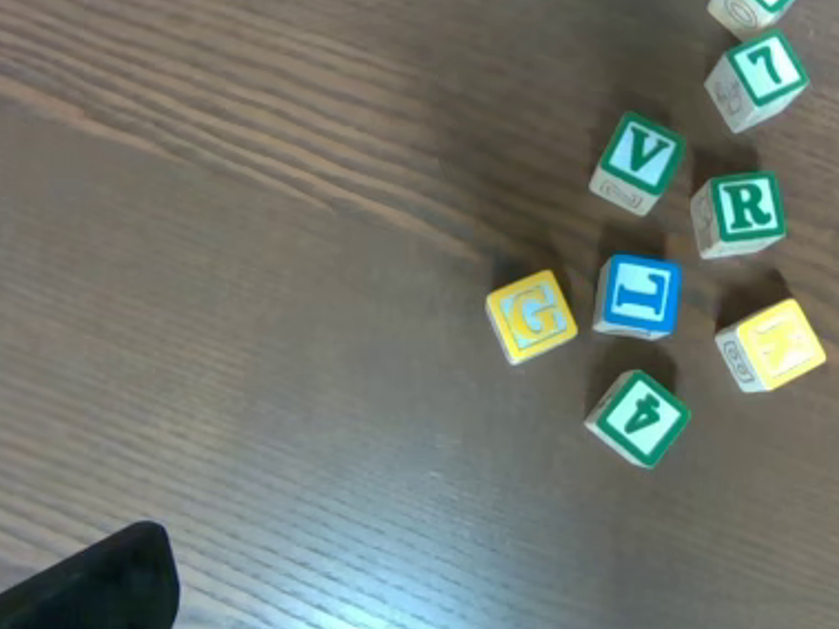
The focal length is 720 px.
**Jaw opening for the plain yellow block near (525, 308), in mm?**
31 mm.

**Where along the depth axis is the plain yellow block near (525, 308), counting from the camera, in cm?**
30.3 cm.

